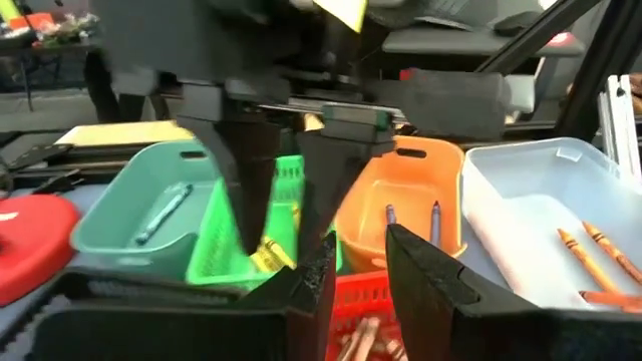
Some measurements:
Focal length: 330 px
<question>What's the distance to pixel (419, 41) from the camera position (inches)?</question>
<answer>25.7</answer>
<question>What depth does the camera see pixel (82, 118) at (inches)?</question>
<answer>99.4</answer>
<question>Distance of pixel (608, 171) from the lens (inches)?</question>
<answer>11.6</answer>
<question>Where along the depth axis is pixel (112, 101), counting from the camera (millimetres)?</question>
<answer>2042</answer>
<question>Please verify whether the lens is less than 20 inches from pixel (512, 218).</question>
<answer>Yes.</answer>
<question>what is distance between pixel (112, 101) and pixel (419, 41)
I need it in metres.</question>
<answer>2.081</answer>
